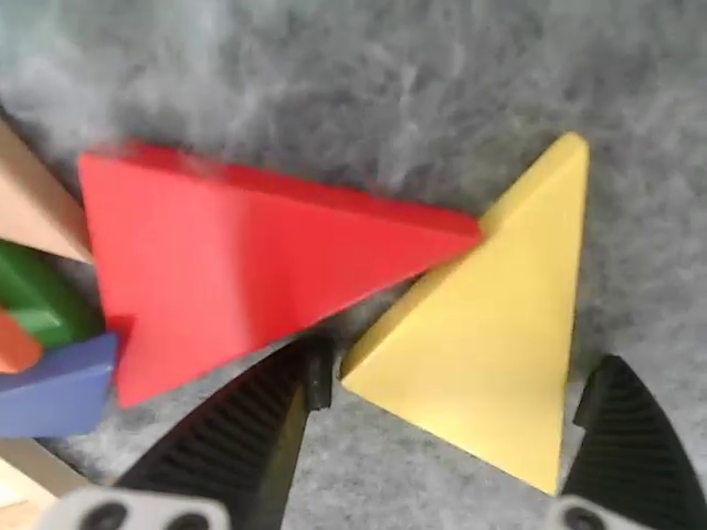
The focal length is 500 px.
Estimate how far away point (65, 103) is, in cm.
8.6
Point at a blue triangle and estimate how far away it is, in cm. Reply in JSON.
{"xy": [55, 398], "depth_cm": 10.7}
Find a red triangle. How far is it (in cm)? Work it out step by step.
Pixel: (222, 258)
Edges: (98, 281), (466, 216)
Apparent size = sqrt((466 - 98)^2 + (281 - 216)^2) = 374 px
True size: about 7.1 cm
Distance = focal length * true size / apparent size = 500 * 7.1 / 374 = 9.5 cm
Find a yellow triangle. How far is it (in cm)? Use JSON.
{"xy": [465, 359], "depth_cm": 10.5}
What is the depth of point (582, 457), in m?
0.084
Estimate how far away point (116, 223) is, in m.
0.089
